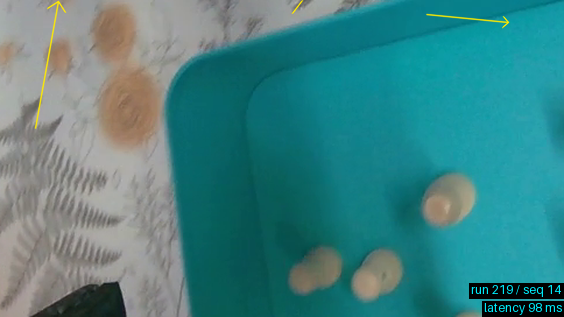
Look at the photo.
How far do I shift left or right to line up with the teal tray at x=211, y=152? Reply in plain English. For the teal tray at x=211, y=152: 5.0 centimeters left.
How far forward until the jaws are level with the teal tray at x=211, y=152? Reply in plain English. 10.0 centimeters ahead.
